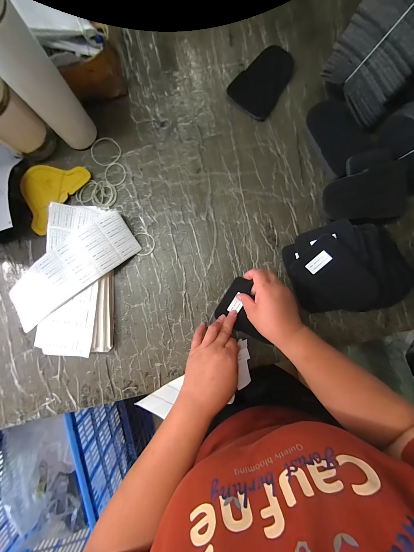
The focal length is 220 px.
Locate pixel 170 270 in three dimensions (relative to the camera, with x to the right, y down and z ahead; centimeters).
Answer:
(-7.0, -1.0, 42.1)

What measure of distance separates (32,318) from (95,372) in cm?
14.8

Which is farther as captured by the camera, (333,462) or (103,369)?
(103,369)

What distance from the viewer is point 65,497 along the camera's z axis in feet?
2.56

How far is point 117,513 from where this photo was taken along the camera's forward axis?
0.26m

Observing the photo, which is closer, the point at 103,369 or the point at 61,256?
the point at 61,256

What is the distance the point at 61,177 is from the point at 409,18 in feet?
1.88

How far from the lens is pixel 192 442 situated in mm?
292

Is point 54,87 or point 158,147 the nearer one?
point 54,87

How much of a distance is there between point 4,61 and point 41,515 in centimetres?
126.6

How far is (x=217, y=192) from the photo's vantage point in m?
0.42

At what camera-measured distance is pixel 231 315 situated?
40.0 centimetres

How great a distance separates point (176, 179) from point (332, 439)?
45.3 centimetres

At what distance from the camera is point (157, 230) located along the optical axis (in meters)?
0.42

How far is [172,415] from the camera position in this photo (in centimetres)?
31.0

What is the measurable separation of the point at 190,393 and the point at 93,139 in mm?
475

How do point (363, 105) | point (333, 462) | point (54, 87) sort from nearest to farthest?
point (333, 462) → point (54, 87) → point (363, 105)

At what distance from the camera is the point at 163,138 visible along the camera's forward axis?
42.1 cm

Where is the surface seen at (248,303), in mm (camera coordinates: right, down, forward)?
(71, 48, 376)

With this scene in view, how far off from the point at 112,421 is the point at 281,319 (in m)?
0.82

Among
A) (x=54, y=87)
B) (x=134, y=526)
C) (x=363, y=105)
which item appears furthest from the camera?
(x=363, y=105)

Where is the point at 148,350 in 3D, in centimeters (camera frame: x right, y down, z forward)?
(-11.1, 14.2, 41.5)

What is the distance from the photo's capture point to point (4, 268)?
413mm
